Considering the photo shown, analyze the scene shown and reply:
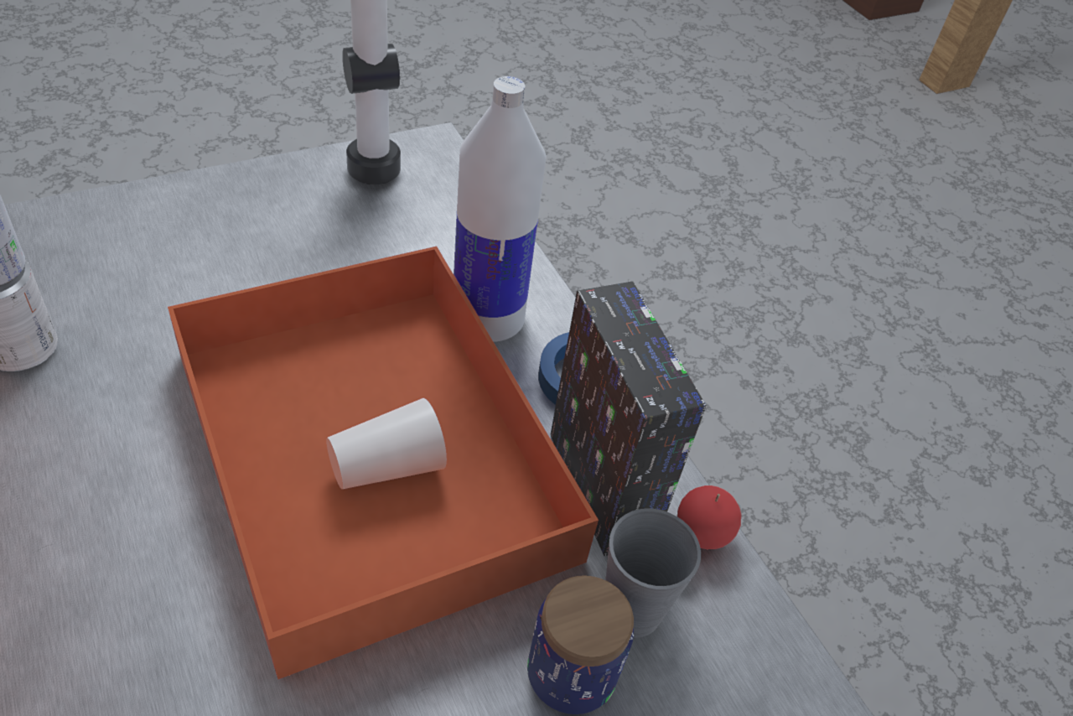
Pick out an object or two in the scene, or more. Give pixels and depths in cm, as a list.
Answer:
- jar [580,644]: 73.5 cm
- cup [389,447]: 89.5 cm

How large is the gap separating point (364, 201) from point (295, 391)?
1.113 ft

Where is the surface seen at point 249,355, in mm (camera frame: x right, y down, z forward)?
(-318, -2, 1036)

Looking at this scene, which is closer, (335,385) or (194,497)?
(194,497)

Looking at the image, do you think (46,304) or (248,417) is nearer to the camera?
(248,417)

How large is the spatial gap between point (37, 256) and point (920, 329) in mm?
1856

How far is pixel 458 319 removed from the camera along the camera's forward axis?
1065 millimetres

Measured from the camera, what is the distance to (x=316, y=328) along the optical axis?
1074mm

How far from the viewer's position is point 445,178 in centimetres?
129.4

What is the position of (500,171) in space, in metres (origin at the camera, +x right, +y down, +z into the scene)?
(-0.035, -0.183, 0.919)

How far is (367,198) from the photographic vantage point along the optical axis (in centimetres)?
124.7

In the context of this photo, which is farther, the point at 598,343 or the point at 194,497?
the point at 194,497

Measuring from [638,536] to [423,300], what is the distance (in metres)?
0.428

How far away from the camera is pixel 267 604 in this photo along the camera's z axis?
0.840 m

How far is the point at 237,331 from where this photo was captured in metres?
1.036

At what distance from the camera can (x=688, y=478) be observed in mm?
988

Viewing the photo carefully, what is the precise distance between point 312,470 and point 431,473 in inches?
4.69

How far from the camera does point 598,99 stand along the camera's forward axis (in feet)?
8.995
